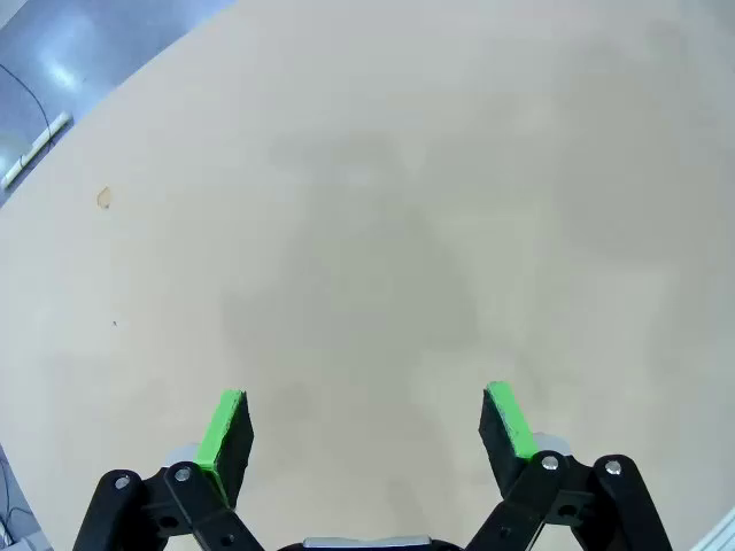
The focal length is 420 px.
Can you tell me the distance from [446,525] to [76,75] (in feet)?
7.019

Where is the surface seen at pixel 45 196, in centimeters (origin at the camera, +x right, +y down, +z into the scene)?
(-30.1, -8.1, 30.3)

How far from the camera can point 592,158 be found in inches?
9.86

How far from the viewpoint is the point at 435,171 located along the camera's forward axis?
0.262m

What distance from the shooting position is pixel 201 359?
10.46 inches

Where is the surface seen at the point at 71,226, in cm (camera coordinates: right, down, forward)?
(-25.3, -4.8, 29.4)

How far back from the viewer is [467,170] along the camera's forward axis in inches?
10.22

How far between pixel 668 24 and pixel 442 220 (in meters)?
0.304

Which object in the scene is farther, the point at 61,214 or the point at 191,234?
the point at 61,214

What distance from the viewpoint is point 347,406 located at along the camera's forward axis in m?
0.251

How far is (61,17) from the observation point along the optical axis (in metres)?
1.511

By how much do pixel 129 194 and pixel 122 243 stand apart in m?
0.040

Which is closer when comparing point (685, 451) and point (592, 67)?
point (685, 451)

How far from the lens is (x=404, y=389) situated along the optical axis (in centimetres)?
24.9

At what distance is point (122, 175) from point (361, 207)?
0.201 meters

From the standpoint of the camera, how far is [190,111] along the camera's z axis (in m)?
0.291

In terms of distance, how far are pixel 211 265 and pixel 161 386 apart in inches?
3.73

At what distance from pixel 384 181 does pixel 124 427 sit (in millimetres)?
262

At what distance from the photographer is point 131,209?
287 millimetres

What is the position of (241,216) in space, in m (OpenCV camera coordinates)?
(-0.085, -0.045, 0.274)

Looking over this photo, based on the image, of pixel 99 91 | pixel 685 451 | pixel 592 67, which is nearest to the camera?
pixel 685 451

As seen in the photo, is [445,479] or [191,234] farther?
[191,234]

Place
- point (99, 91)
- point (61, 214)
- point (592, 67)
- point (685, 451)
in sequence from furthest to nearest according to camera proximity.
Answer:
1. point (99, 91)
2. point (61, 214)
3. point (592, 67)
4. point (685, 451)
